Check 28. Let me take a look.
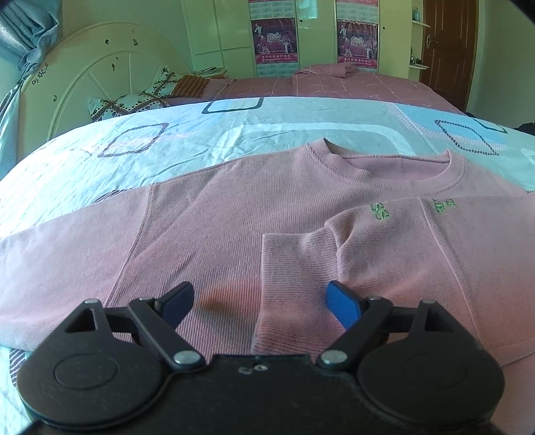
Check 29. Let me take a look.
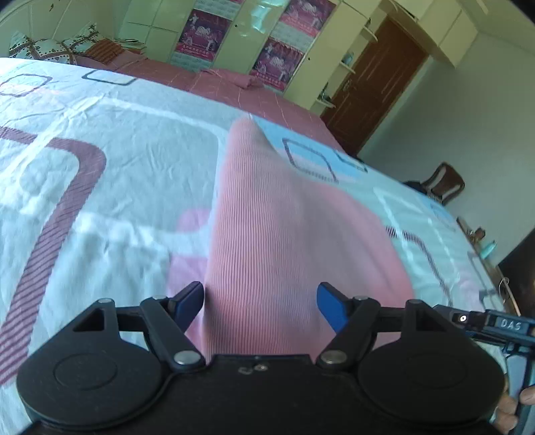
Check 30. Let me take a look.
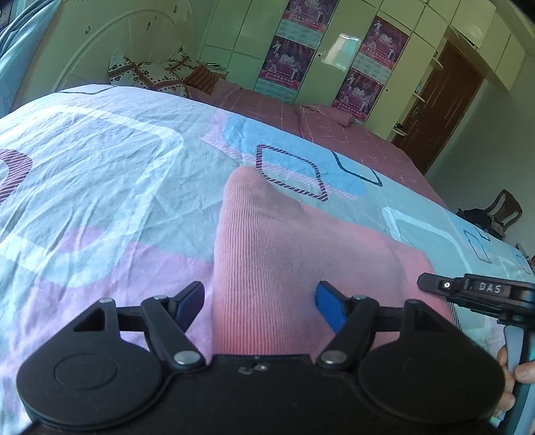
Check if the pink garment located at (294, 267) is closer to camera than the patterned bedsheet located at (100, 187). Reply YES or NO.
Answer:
YES.
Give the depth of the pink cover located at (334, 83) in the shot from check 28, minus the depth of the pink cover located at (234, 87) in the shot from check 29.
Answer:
-18.5 centimetres.
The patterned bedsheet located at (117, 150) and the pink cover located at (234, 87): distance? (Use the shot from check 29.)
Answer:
Approx. 142.1 centimetres.
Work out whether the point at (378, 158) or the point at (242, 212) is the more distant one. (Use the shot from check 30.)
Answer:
The point at (378, 158).
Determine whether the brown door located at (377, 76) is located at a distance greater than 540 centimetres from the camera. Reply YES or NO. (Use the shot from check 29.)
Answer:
NO.
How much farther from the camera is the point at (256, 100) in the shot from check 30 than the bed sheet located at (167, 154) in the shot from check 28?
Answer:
119.1 centimetres.
